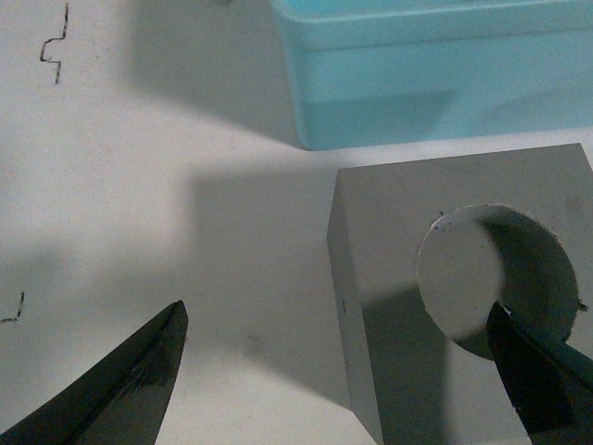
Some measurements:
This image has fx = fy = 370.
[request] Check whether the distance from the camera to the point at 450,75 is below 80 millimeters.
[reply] no
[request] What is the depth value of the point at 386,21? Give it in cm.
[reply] 12.5
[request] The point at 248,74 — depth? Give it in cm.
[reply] 24.7
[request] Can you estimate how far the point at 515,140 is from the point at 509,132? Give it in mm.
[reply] 8
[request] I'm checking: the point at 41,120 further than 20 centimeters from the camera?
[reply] yes
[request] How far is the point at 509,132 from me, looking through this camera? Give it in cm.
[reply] 22.1
